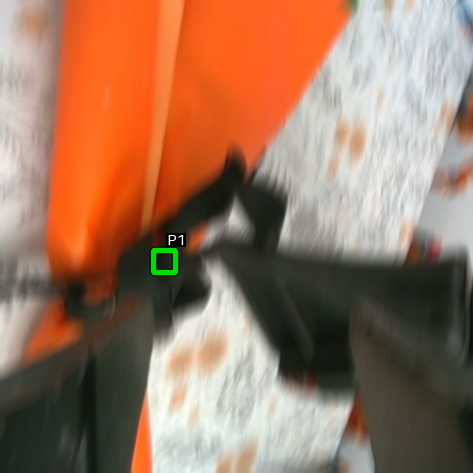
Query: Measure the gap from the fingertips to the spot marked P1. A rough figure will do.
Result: My estimate: 16 cm.
